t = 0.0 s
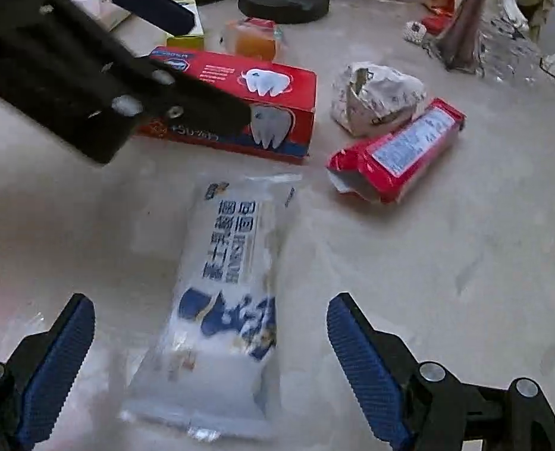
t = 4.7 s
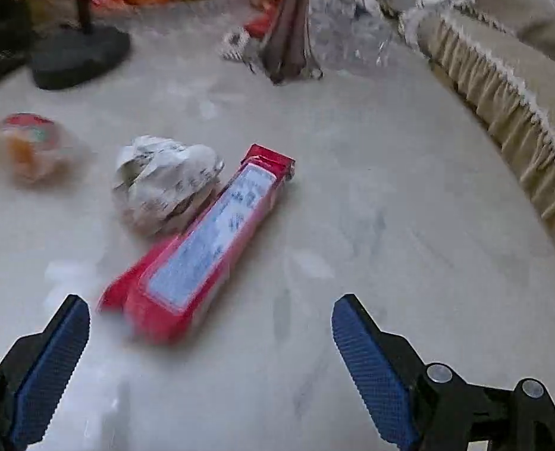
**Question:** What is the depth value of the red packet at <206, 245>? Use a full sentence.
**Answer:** From the viewpoint of this photo, the red packet at <206, 245> is 16.1 cm away.

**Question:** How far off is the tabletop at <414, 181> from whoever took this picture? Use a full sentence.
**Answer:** The camera is separated from the tabletop at <414, 181> by 26.1 cm.

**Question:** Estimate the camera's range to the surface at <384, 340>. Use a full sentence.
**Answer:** The estimated depth of the surface at <384, 340> from the camera is 9.1 cm.

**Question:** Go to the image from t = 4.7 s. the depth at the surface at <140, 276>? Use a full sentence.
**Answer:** The z-distance from the camera to the surface at <140, 276> is 14.3 cm.

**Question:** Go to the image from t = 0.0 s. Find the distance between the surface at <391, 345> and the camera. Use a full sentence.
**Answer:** Measured from the camera, the surface at <391, 345> is 9.1 cm away.

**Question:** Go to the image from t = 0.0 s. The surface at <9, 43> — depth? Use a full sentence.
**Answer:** The distance between the lens and the surface at <9, 43> is 6.7 cm.

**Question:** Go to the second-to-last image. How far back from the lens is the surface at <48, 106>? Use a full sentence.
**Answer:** Measured from the camera, the surface at <48, 106> is 8.2 cm away.

